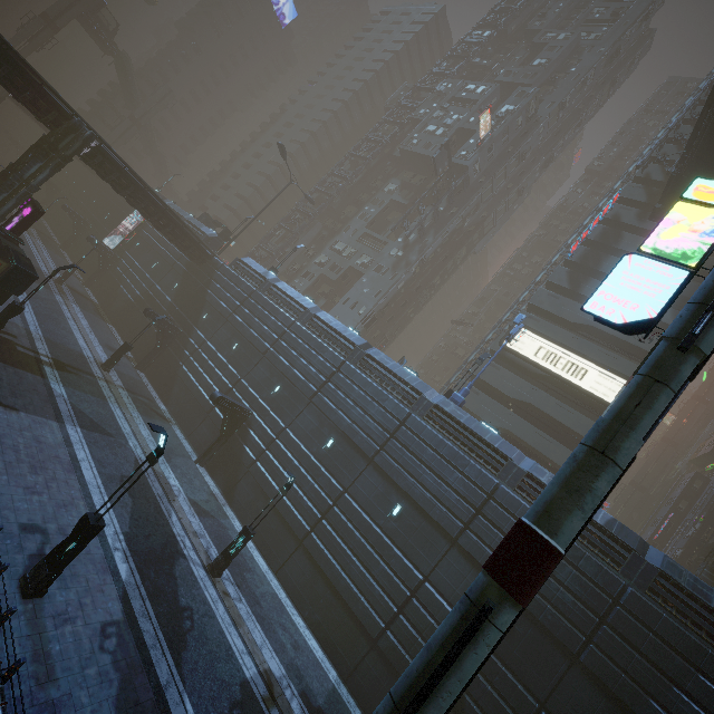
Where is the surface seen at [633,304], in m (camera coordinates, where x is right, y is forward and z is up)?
(6.17, 7.98, 1.18)

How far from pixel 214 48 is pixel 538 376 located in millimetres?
92160

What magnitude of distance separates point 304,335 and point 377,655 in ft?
63.0

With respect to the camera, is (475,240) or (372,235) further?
(475,240)

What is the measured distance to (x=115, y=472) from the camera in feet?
55.9

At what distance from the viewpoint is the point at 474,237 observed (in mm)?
52469

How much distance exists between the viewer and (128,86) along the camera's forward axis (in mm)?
60125

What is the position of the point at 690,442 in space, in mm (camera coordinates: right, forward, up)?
(55794, 59812, -14299)

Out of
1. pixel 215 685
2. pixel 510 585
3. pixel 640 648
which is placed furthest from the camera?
pixel 640 648

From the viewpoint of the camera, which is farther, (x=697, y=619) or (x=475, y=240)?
(x=475, y=240)

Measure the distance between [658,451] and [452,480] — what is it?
5828 cm

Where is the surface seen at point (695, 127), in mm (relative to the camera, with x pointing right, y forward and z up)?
(25045, 26406, 16958)

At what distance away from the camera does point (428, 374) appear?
211 ft

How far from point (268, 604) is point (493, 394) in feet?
80.6

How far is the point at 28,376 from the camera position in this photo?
18.2 meters

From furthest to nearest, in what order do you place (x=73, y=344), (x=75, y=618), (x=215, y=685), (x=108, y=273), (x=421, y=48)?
1. (x=421, y=48)
2. (x=108, y=273)
3. (x=73, y=344)
4. (x=215, y=685)
5. (x=75, y=618)

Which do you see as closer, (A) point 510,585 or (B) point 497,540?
(A) point 510,585

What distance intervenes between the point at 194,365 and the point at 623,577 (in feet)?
97.6

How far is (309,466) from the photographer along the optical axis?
71.9 ft

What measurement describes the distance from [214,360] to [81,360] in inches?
335

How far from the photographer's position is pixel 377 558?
18.4 metres

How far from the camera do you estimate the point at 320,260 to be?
167 ft

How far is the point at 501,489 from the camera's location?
704 inches
